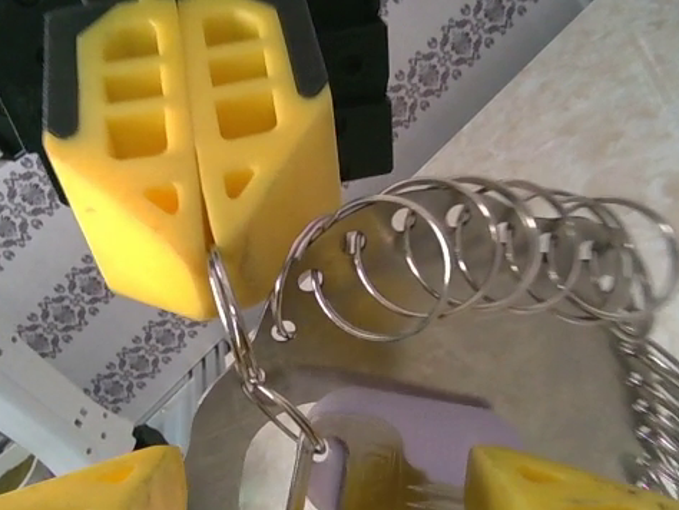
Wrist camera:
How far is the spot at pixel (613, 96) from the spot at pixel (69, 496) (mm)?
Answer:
629
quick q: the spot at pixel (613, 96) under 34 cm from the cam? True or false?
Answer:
False.
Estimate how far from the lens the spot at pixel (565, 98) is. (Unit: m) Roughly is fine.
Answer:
0.64
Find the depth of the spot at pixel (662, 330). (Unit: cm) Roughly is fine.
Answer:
38
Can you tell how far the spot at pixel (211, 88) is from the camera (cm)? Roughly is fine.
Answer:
10
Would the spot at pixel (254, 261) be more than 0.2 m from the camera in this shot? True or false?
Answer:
False.
